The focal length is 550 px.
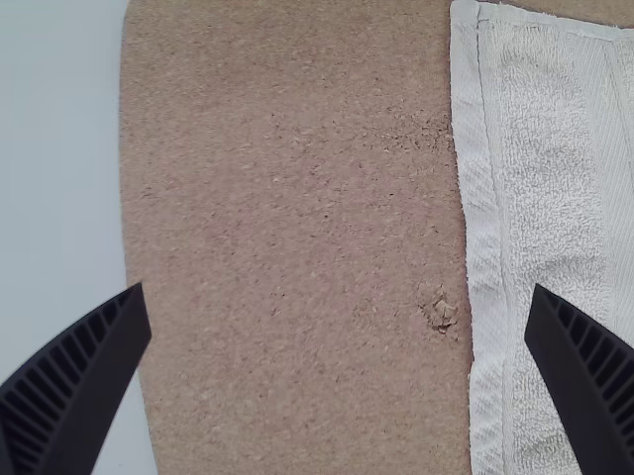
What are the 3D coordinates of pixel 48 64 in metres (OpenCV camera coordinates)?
(-0.145, -0.090, 0.217)

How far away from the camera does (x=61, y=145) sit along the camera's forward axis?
0.693 feet

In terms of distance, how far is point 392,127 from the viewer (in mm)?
210

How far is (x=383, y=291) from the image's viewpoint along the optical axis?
0.659 feet

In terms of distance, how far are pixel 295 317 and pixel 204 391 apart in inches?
1.80

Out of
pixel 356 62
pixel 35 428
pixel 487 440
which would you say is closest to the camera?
pixel 35 428

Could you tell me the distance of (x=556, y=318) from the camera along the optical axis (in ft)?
0.361

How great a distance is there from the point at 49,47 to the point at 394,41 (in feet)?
0.558

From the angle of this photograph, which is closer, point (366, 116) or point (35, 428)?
point (35, 428)

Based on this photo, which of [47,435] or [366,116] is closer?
[47,435]

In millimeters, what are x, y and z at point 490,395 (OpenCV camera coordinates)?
(57, 57, 196)

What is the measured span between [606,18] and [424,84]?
0.364ft

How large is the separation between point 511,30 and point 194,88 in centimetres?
14.1

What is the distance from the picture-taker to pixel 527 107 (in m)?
0.211

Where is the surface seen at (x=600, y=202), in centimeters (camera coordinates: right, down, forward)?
(10.9, -1.9, 20.6)

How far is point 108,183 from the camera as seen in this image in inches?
8.23

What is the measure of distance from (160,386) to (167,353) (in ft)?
0.045

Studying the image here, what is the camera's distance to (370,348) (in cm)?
19.8

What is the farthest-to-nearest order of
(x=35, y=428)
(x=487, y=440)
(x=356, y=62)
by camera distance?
(x=356, y=62)
(x=487, y=440)
(x=35, y=428)

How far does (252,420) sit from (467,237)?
10.7 cm

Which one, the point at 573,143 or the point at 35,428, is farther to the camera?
the point at 573,143

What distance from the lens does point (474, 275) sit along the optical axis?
0.202m

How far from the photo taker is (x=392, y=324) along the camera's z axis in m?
0.199
